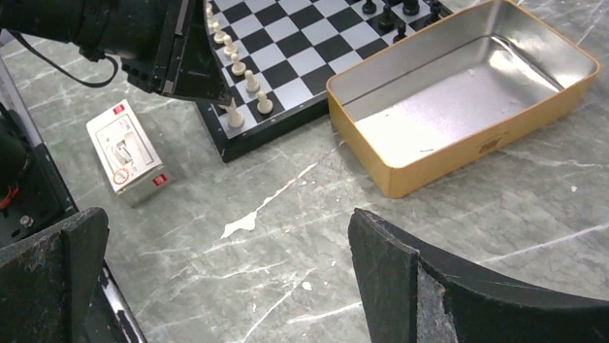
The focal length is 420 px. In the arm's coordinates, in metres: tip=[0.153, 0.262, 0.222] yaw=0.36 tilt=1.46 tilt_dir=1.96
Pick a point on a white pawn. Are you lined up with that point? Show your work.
White pawn: pixel (265, 104)
Spot straight below the gripper: (303, 340)
Offset right in the image ~ -0.018 m
Offset up in the image ~ 0.218 m
Image right, in the arm's axes = (cos(yaw), sin(yaw)) = (cos(0.36), sin(0.36)) = (0.936, 0.352)
Image up, in the arm's axes = (-sin(yaw), cos(yaw)) = (-0.352, 0.936)
Move = offset right * image right + offset up * image up = -0.018 * (0.936, 0.352) + 0.218 * (-0.352, 0.936) = (-0.094, 0.198) m
Target = tip + move = (0.153, 0.262) + (-0.094, 0.198) = (0.059, 0.460) m
Distance to move = sqrt((-0.094)**2 + 0.198**2) = 0.219 m
Lined up (within 0.02 m)? 0.219 >= 0.02, so no
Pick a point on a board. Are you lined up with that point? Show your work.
Board: pixel (303, 31)
Spot straight below the gripper: (303, 340)
Offset right in the image ~ 0.027 m
Offset up in the image ~ 0.321 m
Image right, in the arm's axes = (cos(yaw), sin(yaw)) = (cos(0.36), sin(0.36)) = (0.936, 0.352)
Image up, in the arm's axes = (-sin(yaw), cos(yaw)) = (-0.352, 0.936)
Move = offset right * image right + offset up * image up = 0.027 * (0.936, 0.352) + 0.321 * (-0.352, 0.936) = (-0.088, 0.310) m
Target = tip + move = (0.153, 0.262) + (-0.088, 0.310) = (0.065, 0.572) m
Distance to move = sqrt((-0.088)**2 + 0.310**2) = 0.322 m
Lined up (within 0.02 m)? 0.322 >= 0.02, so no
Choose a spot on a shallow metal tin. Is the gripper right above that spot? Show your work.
Shallow metal tin: pixel (454, 85)
Spot straight below the gripper: (303, 340)
Offset right in the image ~ 0.164 m
Offset up in the image ~ 0.222 m
Image right, in the arm's axes = (cos(yaw), sin(yaw)) = (cos(0.36), sin(0.36)) = (0.936, 0.352)
Image up, in the arm's axes = (-sin(yaw), cos(yaw)) = (-0.352, 0.936)
Move = offset right * image right + offset up * image up = 0.164 * (0.936, 0.352) + 0.222 * (-0.352, 0.936) = (0.075, 0.266) m
Target = tip + move = (0.153, 0.262) + (0.075, 0.266) = (0.228, 0.528) m
Distance to move = sqrt(0.075**2 + 0.266**2) = 0.276 m
Lined up (within 0.02 m)? 0.276 >= 0.02, so no
